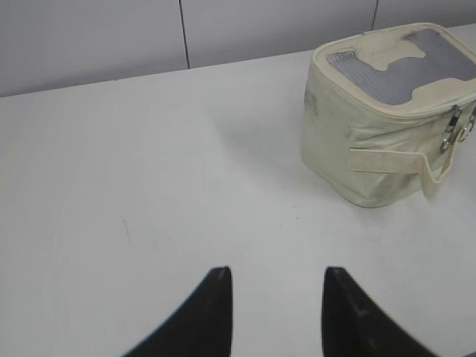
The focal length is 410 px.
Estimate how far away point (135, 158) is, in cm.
52.5
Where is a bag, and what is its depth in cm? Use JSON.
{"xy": [393, 121], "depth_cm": 38.1}
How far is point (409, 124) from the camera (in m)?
0.388
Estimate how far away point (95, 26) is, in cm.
61.1
